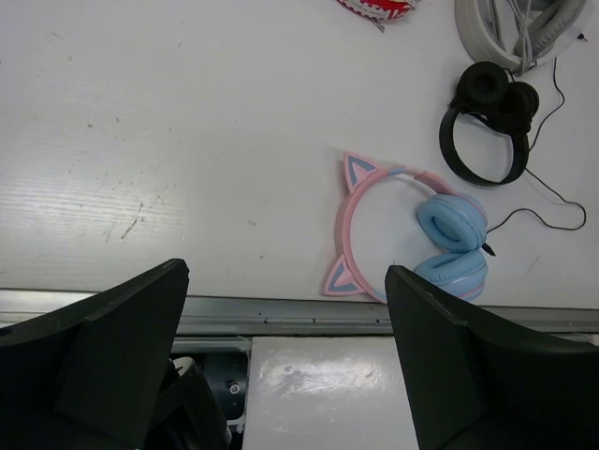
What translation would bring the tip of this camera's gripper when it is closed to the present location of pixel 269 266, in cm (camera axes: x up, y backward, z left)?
(-2.7, -27.1, 2.9)

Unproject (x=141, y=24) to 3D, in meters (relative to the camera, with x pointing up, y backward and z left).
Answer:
(0.216, -0.387, 0.168)

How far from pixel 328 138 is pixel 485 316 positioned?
15.72 inches

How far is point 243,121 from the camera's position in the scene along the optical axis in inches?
16.65

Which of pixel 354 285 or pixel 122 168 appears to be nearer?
pixel 122 168

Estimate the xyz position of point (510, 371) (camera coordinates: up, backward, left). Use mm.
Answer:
(-24, -60, -35)

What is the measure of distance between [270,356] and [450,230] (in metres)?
0.270

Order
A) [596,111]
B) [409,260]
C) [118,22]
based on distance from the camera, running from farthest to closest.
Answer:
1. [596,111]
2. [409,260]
3. [118,22]

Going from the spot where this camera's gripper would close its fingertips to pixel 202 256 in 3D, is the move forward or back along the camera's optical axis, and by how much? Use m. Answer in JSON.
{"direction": "forward", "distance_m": 0.243}

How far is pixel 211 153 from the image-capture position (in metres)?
0.405

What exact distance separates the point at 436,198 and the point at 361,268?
13.1cm

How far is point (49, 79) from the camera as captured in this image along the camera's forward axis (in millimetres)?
349

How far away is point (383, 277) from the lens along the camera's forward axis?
1.571 ft

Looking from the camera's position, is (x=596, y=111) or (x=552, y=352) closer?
(x=552, y=352)

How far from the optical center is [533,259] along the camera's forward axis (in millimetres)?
596

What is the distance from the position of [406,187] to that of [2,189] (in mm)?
453

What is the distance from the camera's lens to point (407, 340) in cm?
11.8

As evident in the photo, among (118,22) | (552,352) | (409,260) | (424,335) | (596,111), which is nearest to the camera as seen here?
(552,352)

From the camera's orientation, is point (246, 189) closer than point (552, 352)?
No

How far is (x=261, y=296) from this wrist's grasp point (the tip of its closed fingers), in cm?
27.3

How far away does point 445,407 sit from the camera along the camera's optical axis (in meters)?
0.088

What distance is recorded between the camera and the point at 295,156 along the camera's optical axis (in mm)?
445

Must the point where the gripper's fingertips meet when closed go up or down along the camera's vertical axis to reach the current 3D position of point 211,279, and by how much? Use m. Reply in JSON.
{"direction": "down", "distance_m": 0.038}

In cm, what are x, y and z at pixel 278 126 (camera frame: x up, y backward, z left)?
(12.2, -43.9, 2.5)

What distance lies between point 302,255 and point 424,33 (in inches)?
15.18

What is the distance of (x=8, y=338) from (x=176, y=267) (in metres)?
0.068

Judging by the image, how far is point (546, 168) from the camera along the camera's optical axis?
627 mm
